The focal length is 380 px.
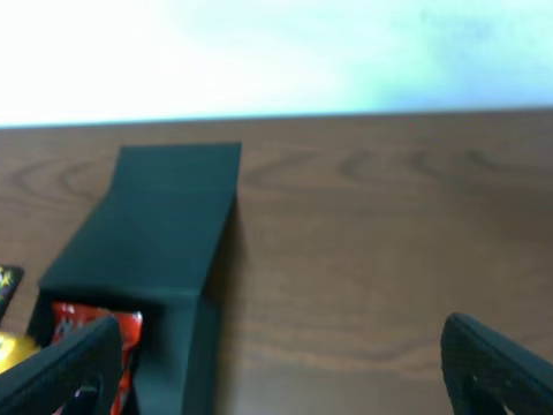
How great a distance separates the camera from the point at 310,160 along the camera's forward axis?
53.5cm

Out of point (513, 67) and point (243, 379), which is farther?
point (513, 67)

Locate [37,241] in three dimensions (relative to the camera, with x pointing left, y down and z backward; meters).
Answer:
(0.356, 0.051, -0.553)

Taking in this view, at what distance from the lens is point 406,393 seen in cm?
39.9

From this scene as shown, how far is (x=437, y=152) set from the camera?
507mm

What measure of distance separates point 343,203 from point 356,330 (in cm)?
16.2

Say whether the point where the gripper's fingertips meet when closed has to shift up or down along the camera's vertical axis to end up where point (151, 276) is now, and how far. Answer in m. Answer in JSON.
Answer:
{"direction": "down", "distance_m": 0.043}

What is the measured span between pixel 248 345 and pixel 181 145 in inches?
12.38

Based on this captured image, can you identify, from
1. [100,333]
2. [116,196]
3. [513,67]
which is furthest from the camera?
[116,196]

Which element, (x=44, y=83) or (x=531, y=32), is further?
(x=44, y=83)

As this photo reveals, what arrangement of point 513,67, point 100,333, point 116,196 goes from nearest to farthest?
1. point 100,333
2. point 513,67
3. point 116,196

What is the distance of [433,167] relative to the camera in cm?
49.9

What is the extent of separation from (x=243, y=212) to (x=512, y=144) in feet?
1.218

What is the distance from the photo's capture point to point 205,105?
0.583 m

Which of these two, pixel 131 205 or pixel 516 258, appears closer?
pixel 516 258

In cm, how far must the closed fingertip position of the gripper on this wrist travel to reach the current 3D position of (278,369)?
36.8

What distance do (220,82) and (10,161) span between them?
1.294 ft

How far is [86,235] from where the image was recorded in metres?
0.484

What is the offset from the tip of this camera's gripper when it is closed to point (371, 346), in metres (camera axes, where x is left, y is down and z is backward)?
(-0.108, 0.123, -0.329)

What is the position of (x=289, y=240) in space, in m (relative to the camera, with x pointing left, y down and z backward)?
(-0.018, 0.043, -0.491)

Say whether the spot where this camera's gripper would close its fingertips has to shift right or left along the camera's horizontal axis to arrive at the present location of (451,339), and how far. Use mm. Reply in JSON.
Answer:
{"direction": "right", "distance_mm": 42}

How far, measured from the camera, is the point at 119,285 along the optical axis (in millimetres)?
418

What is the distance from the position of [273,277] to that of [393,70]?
1.029ft

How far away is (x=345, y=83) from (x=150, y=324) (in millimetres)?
404

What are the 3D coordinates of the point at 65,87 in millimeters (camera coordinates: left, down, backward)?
(328, -187, -575)

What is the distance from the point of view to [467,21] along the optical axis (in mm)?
423

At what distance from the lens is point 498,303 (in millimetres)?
420
